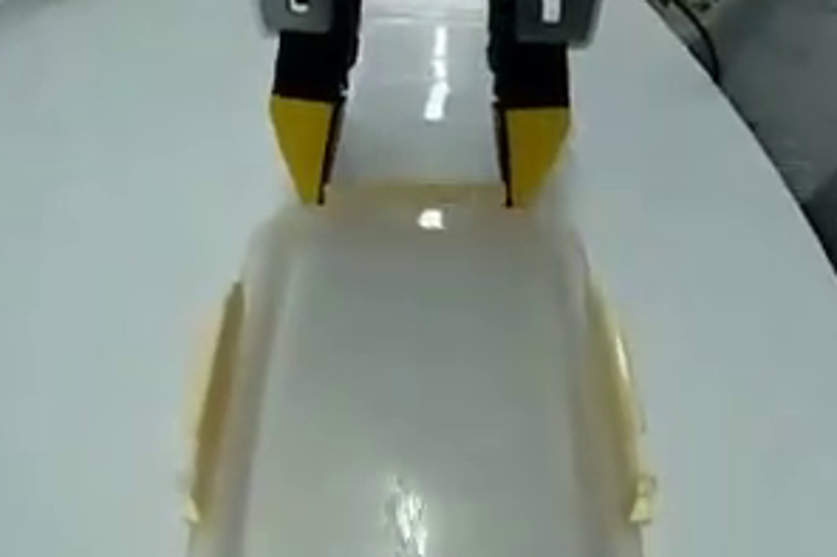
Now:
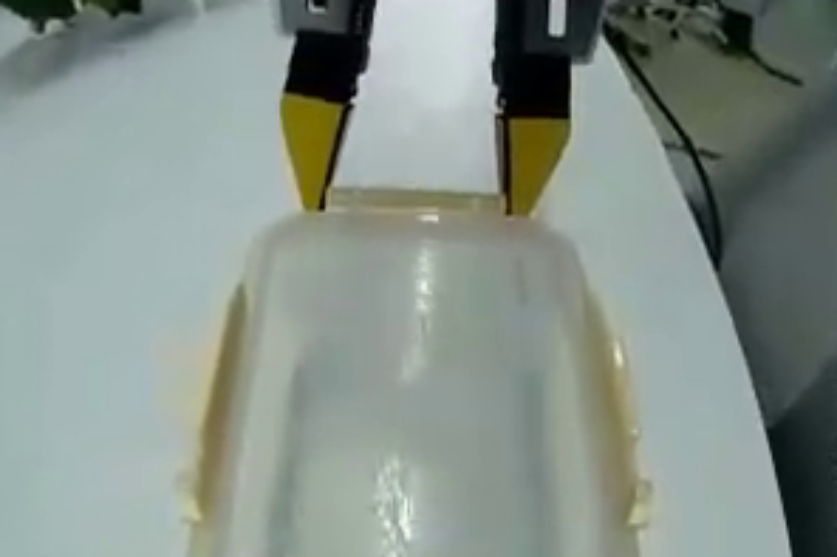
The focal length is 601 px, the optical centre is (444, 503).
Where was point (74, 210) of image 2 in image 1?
[105, 55]
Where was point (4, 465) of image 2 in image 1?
[22, 207]
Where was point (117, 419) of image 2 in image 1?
[145, 154]
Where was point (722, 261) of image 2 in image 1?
[720, 88]
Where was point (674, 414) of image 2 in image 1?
[691, 147]
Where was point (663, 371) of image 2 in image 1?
[675, 123]
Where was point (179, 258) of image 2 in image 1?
[210, 61]
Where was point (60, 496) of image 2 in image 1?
[79, 211]
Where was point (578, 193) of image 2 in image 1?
hidden
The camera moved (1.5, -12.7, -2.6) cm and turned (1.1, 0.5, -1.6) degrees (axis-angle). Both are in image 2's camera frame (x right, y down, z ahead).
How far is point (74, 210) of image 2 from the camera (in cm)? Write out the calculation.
Same point in image 1: (105, 55)
Lens distortion: too large to triangulate
Estimated depth ≈ 32.6 cm
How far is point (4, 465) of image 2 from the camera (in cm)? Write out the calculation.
Same point in image 1: (22, 207)
Lens distortion: too large to triangulate
Estimated depth ≈ 23.9 cm
